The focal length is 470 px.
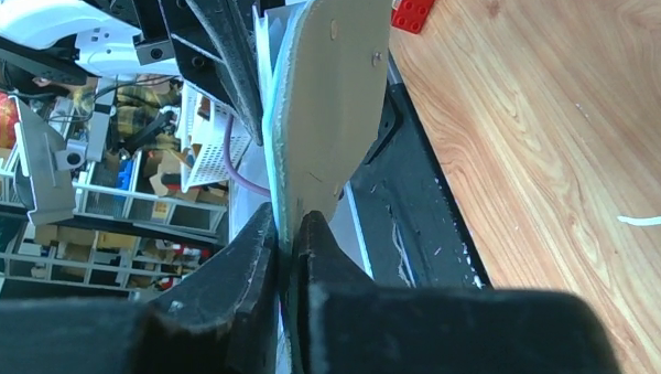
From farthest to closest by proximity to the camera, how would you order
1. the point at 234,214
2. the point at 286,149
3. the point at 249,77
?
the point at 234,214 → the point at 249,77 → the point at 286,149

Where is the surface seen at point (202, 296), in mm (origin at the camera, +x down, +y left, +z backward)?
(18, 21, -78)

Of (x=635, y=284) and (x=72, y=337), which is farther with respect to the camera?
(x=635, y=284)

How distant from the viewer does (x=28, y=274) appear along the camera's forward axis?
15.643ft

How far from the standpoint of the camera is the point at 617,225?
260 millimetres

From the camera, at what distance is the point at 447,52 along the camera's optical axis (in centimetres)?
42.2

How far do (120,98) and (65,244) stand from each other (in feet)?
14.945

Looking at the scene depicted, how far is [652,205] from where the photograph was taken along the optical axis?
0.245m

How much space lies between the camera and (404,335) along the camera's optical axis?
3.3cm

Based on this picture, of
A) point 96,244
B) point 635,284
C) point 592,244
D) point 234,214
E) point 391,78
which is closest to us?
point 635,284

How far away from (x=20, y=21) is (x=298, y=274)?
1.483ft

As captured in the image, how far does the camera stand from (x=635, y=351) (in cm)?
24.2

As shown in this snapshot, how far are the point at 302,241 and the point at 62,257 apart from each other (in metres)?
5.555

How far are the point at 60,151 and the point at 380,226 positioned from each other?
0.691 m

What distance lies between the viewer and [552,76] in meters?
0.314

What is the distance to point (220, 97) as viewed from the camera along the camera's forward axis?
0.716 ft

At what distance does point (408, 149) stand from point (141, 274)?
16.943 feet

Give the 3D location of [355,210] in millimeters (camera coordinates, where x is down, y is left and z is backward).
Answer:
(25, -26, -520)

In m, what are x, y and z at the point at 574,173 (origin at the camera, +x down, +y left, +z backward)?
(-0.008, -0.146, -0.288)

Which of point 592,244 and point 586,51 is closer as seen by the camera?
point 592,244

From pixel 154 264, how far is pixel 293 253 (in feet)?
17.556

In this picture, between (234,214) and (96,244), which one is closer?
(234,214)

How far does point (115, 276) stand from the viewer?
16.538ft
